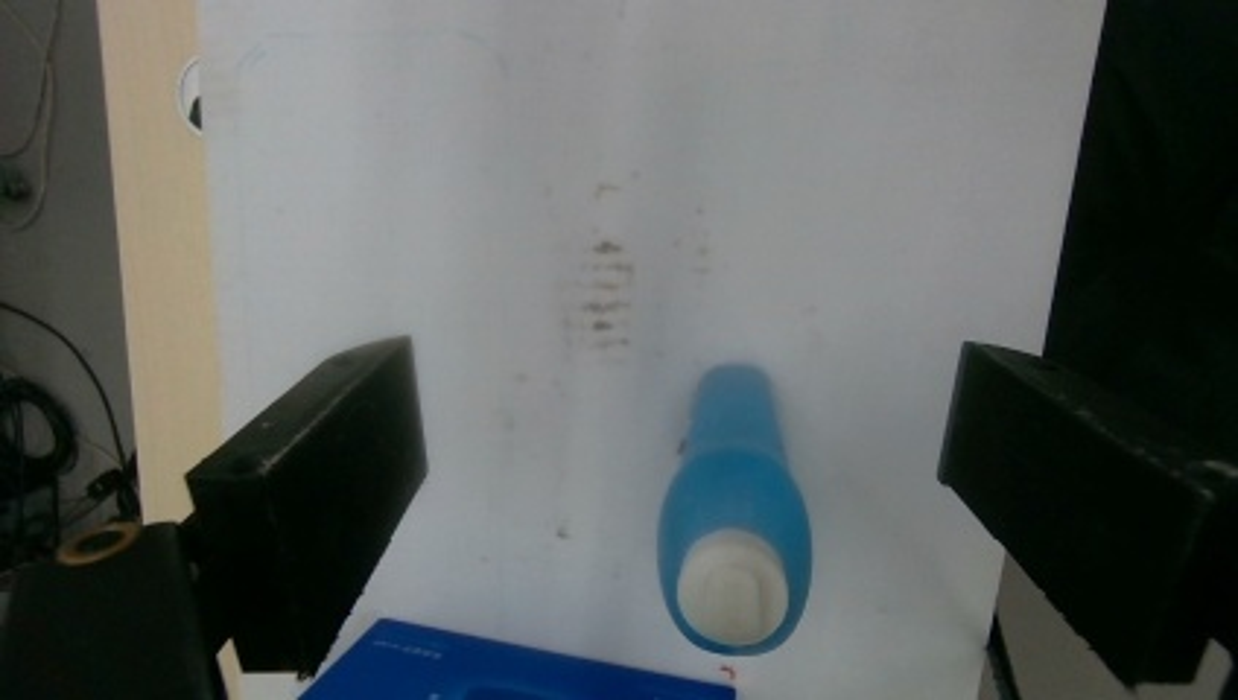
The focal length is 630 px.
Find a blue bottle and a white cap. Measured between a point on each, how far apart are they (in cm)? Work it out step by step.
Blue bottle: at (734, 529), depth ≈ 19.0 cm
White cap: at (734, 576), depth ≈ 18.0 cm
Difference across the image ≈ 1.1 cm
Depth difference = 19.0 - 18.0 = 1.0 cm
Straight-line distance = √(difference across the image² + depth difference²) = √(1.1² + 1.0²) = 1.5 cm
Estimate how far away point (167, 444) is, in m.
0.455
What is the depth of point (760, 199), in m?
0.342
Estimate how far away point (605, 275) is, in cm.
36.5
